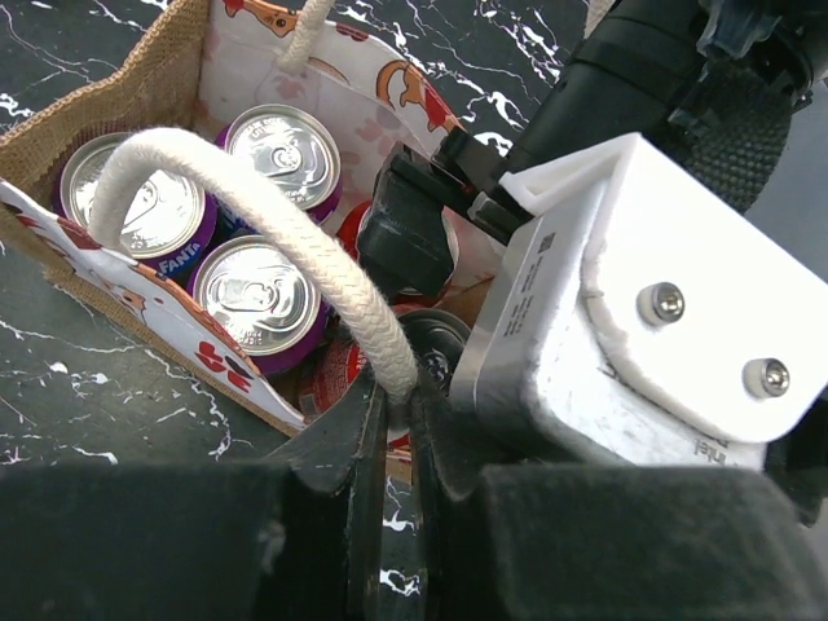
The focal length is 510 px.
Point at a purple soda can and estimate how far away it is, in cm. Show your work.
Position in the image: (246, 283)
Edge pixels: (214, 250), (309, 352)
Apparent span = √((309 − 214)² + (352 − 250)²) = 139 px
Real span ≈ 6.1 cm
Depth = focal length × real span / apparent span = 510 × 6.1 / 139 = 22.4 cm
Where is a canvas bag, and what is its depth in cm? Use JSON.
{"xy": [208, 61], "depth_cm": 24.2}
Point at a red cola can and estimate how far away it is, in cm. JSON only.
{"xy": [437, 335], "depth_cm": 22.8}
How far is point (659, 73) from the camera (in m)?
0.123
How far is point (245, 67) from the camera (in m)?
0.244
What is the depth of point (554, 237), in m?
0.097
